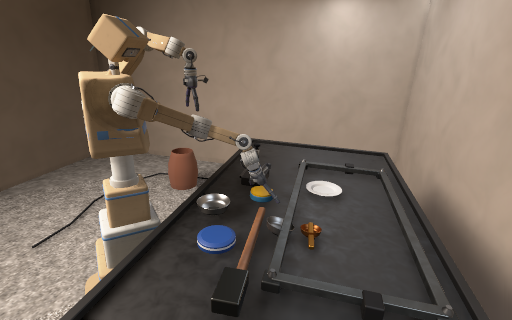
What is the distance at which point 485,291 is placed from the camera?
4.773ft

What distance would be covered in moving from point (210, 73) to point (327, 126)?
1658mm

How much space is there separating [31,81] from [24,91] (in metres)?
0.14

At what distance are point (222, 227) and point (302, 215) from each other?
363 mm

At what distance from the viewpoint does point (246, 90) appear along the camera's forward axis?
3.65m

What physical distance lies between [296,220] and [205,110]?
117.80 inches

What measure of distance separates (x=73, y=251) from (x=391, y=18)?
12.111ft

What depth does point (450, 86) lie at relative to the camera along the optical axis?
2.18 metres

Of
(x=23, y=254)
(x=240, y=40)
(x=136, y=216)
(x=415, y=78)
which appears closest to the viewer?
(x=136, y=216)

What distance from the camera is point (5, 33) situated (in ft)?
9.42

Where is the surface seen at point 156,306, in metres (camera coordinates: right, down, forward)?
(-0.261, 0.384, 0.742)

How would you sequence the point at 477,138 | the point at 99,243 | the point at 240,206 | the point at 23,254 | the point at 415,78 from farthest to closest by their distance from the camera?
the point at 415,78 > the point at 23,254 > the point at 477,138 > the point at 99,243 > the point at 240,206

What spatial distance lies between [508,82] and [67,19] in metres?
4.40

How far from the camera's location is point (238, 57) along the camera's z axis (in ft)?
11.62

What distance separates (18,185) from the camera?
315.6 centimetres

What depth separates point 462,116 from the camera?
6.324 feet

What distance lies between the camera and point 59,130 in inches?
141.39

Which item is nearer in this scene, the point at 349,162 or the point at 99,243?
the point at 99,243

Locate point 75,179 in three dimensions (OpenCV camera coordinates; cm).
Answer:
(-214.6, 23.2, 336.4)

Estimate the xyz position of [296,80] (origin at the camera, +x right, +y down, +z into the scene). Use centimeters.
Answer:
(49.5, -97.2, 346.0)

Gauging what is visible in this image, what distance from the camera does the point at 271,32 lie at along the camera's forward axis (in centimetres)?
335.6

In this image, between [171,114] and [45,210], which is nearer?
[171,114]
